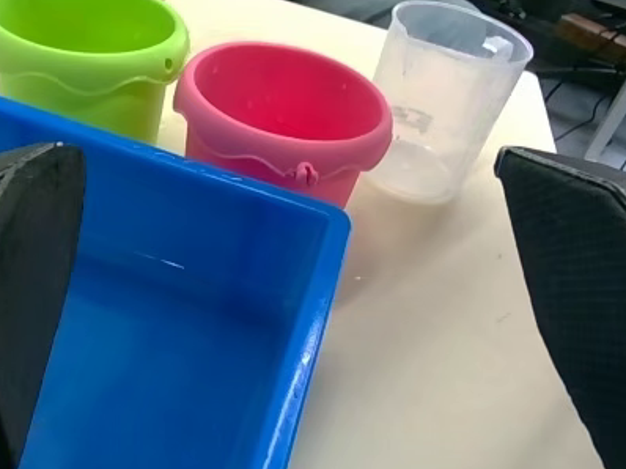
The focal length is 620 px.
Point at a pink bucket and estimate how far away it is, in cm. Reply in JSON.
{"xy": [276, 114], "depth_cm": 38.8}
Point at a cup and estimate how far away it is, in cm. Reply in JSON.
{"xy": [453, 62], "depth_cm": 39.3}
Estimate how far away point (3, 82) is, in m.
0.336
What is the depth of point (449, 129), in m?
0.422
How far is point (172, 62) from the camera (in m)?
0.345
